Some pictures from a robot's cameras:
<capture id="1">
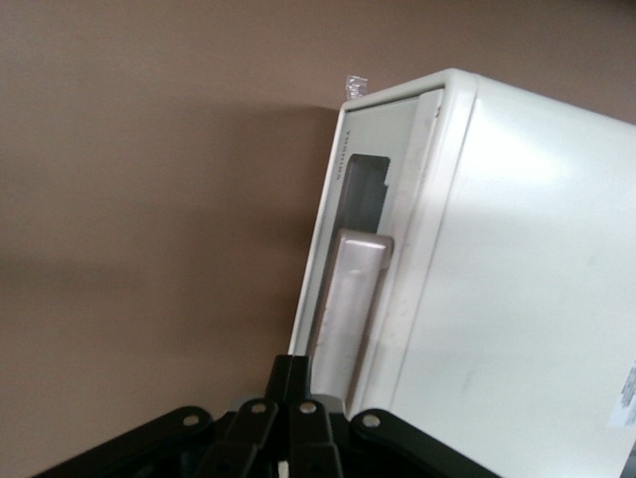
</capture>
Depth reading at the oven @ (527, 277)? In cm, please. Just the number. 19.9
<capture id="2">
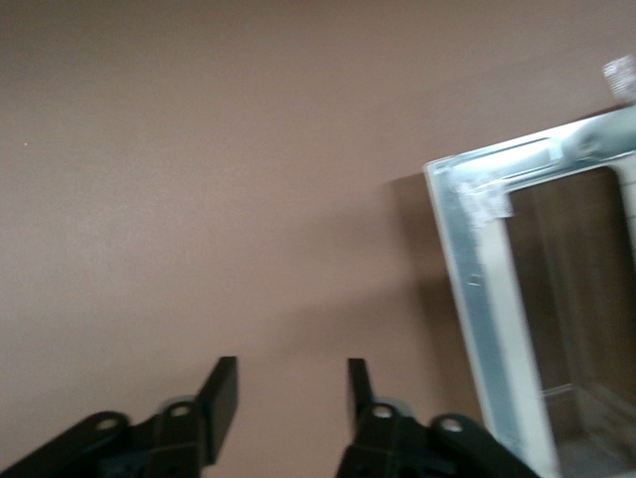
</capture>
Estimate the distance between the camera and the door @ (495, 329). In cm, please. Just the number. 25.9
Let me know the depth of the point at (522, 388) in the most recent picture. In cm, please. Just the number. 26.5
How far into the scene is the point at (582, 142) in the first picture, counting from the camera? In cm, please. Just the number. 18.9
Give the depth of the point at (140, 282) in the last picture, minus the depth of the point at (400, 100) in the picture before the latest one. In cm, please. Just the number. 6.2
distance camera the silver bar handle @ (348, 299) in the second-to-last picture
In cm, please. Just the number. 19.5
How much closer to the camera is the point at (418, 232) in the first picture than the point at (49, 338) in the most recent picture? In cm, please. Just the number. 10.6
